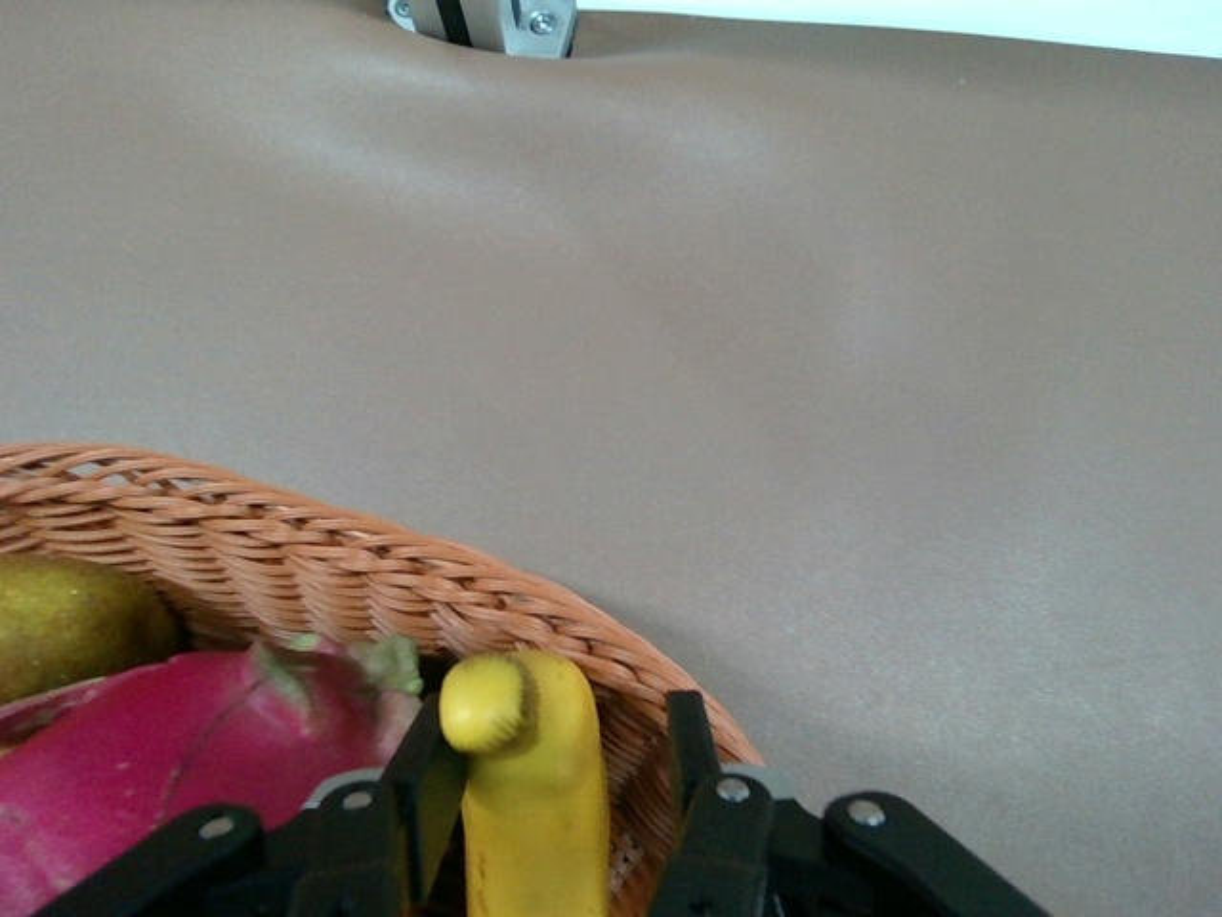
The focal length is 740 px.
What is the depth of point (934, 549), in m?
0.255
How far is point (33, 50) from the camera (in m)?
0.326
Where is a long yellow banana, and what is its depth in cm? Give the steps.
Location: (520, 711)
Edge pixels: (465, 797), (605, 777)
Span in the image = √((605 − 465)² + (797 − 777)²) = 141 px
True span ≈ 3.0 cm
Depth = focal length × true span / span in the image = 740 × 3.0 / 141 = 15.7 cm
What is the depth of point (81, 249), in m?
0.301
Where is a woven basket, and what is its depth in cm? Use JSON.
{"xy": [249, 558], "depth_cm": 20.7}
